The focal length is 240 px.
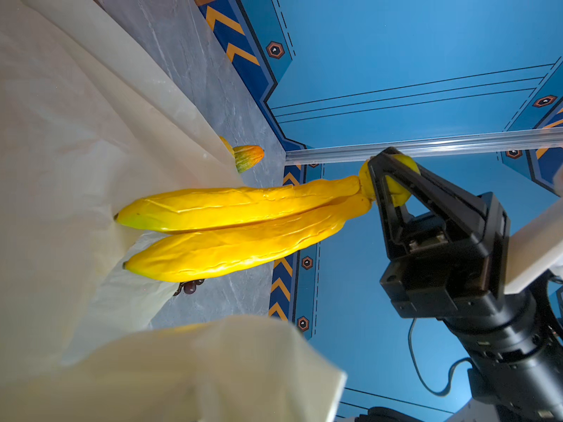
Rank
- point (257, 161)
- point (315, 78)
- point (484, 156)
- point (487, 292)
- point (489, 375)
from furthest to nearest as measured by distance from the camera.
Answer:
point (484, 156) > point (315, 78) > point (257, 161) > point (489, 375) > point (487, 292)

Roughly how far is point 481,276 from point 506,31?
2.047ft

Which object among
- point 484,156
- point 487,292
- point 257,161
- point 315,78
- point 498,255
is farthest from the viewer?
point 484,156

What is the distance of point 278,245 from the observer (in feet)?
0.64

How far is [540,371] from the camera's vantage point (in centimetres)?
15.8

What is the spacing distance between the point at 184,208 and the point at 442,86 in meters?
0.74

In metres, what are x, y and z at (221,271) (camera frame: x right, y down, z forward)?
(-0.045, 0.042, 0.181)

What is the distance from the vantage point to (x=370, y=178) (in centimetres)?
18.7

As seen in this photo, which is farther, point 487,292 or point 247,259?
point 247,259

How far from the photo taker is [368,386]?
2.358 ft

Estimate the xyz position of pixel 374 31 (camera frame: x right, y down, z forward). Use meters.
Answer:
(0.208, -0.374, 0.513)

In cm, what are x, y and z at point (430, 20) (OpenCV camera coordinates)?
(31.2, -37.3, 47.7)

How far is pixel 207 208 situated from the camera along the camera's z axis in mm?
187

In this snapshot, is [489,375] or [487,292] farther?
[489,375]

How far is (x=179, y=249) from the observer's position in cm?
17.9

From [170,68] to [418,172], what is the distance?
17.46 inches

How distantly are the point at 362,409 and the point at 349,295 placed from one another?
301 mm

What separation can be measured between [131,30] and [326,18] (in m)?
0.38

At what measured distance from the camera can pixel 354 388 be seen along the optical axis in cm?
73.0

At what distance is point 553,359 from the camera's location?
15.9 centimetres

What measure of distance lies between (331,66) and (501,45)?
37.4 centimetres

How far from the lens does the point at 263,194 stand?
0.20m

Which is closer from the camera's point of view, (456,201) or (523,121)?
(456,201)
